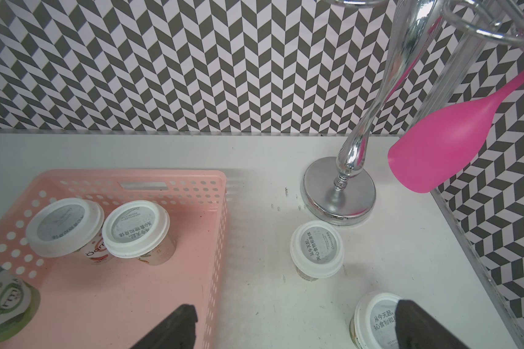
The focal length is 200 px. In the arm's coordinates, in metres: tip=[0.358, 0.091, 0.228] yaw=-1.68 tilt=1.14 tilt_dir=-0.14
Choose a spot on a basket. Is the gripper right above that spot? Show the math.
Basket: at (107, 302)
Going straight down, the gripper lands at: (273, 346)
Offset right in the picture ≈ -0.223 m
Offset up in the picture ≈ 0.041 m
Picture right, in the arm's axes = (cos(yaw), sin(yaw)) = (cos(-1.68), sin(-1.68)) = (-0.109, -0.994)
Picture up, in the arm's axes = (-sin(yaw), cos(yaw)) = (0.994, -0.109)
Move = offset right × picture right + offset up × picture up = -0.223 × (-0.109, -0.994) + 0.041 × (0.994, -0.109) = (0.065, 0.217) m
Goal = tip + move = (0.358, 0.091) + (0.065, 0.217) = (0.423, 0.308) m
Distance to move = √(0.065² + 0.217²) = 0.227 m
Lined up (within 0.02 m)? 0.227 ≥ 0.02, so no
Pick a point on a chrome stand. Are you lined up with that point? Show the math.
Chrome stand: at (338, 184)
Going straight down, the gripper lands at: (273, 346)
Offset right in the picture ≈ 0.115 m
Offset up in the picture ≈ 0.235 m
Picture right, in the arm's axes = (cos(yaw), sin(yaw)) = (cos(-1.68), sin(-1.68)) = (-0.109, -0.994)
Picture up, in the arm's axes = (-sin(yaw), cos(yaw)) = (0.994, -0.109)
Move = offset right × picture right + offset up × picture up = 0.115 × (-0.109, -0.994) + 0.235 × (0.994, -0.109) = (0.221, -0.140) m
Goal = tip + move = (0.358, 0.091) + (0.221, -0.140) = (0.579, -0.049) m
Distance to move = √(0.221² + (-0.140)²) = 0.262 m
Lined up (within 0.02 m)? 0.262 ≥ 0.02, so no
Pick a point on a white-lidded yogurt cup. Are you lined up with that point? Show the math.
White-lidded yogurt cup: at (62, 231)
Going straight down, the gripper lands at: (273, 346)
Offset right in the picture ≈ -0.264 m
Offset up in the picture ≈ 0.100 m
Picture right, in the arm's axes = (cos(yaw), sin(yaw)) = (cos(-1.68), sin(-1.68)) = (-0.109, -0.994)
Picture up, in the arm's axes = (-sin(yaw), cos(yaw)) = (0.994, -0.109)
Move = offset right × picture right + offset up × picture up = -0.264 × (-0.109, -0.994) + 0.100 × (0.994, -0.109) = (0.128, 0.252) m
Goal = tip + move = (0.358, 0.091) + (0.128, 0.252) = (0.486, 0.343) m
Distance to move = √(0.128² + 0.252²) = 0.283 m
Lined up (within 0.02 m)? 0.283 ≥ 0.02, so no
